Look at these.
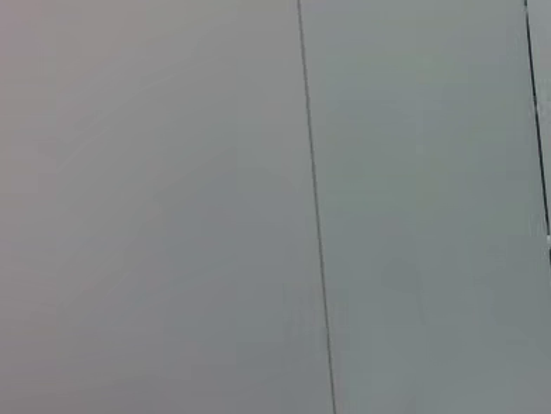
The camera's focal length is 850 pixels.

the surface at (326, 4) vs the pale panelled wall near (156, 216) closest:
pale panelled wall near (156, 216)
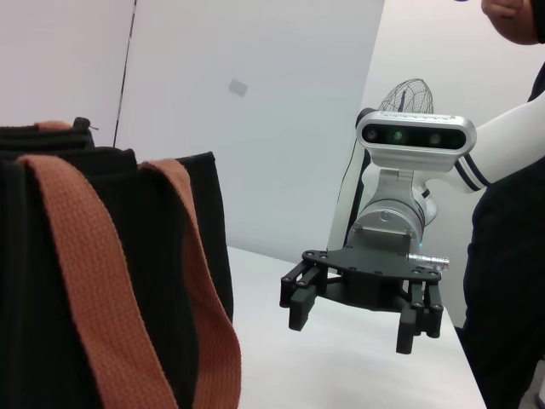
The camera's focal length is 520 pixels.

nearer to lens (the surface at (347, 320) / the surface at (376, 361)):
surface at (376, 361)
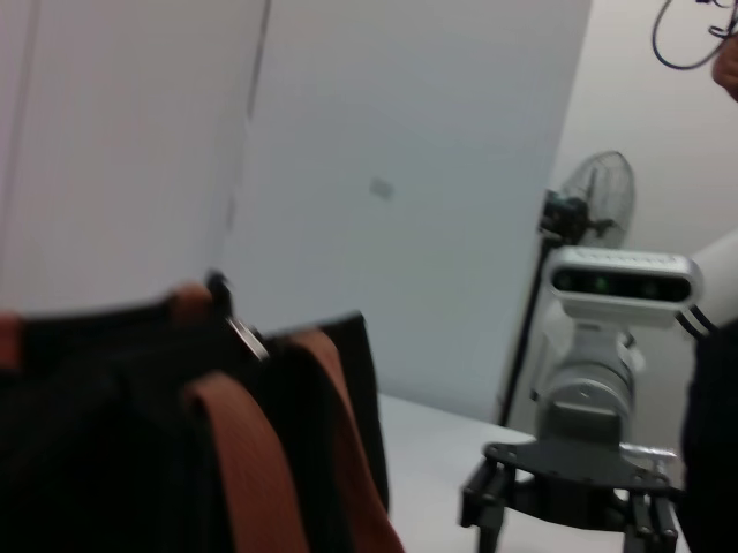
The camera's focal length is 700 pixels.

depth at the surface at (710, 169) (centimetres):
205.9
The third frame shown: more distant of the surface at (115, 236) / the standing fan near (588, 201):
standing fan near (588, 201)
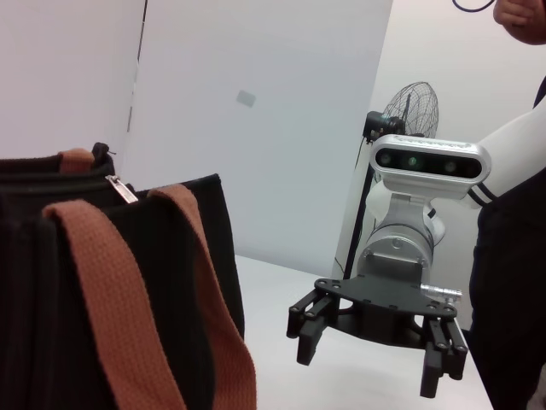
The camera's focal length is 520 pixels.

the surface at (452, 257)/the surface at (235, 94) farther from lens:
surface at (452, 257)
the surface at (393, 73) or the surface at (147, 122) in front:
surface at (147, 122)
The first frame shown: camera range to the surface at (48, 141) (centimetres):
50.9
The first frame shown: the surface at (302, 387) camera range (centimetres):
63.6
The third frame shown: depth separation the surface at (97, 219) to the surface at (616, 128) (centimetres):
136.3
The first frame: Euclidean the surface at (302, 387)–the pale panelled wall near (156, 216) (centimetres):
17.9
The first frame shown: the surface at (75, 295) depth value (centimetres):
51.1
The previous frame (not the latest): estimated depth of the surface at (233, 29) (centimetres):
87.7
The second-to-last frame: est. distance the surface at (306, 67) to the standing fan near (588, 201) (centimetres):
143.4
